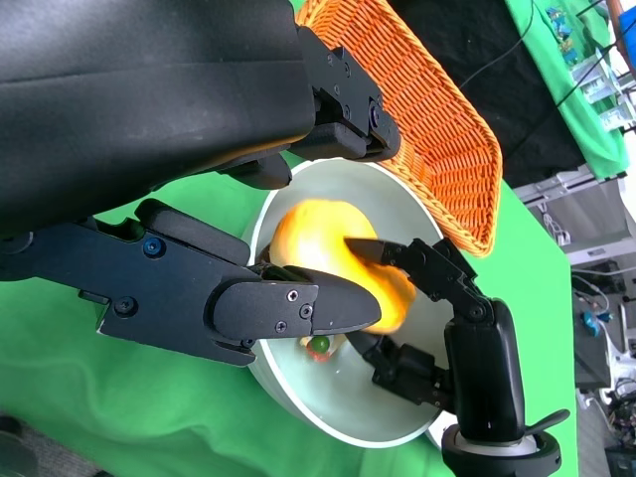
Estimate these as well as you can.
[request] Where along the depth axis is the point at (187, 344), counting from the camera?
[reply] 104 mm
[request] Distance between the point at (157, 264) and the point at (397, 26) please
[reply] 413 mm
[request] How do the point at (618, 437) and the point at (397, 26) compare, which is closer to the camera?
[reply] The point at (397, 26)
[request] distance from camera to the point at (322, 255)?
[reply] 245 mm
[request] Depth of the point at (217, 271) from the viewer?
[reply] 105 mm
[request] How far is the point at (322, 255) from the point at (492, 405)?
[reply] 132 mm
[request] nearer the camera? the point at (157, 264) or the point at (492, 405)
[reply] The point at (157, 264)
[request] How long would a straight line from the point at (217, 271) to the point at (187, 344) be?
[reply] 21 mm
